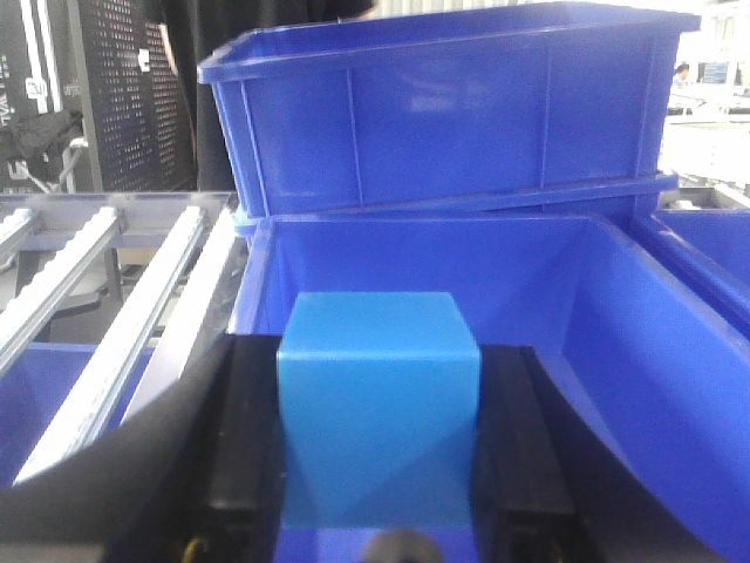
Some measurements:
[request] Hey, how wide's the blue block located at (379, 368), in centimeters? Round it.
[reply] 3 centimeters
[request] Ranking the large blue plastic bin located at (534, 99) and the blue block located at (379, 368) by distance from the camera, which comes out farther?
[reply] the large blue plastic bin
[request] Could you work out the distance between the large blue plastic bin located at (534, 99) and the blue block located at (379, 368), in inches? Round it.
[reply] 20 inches
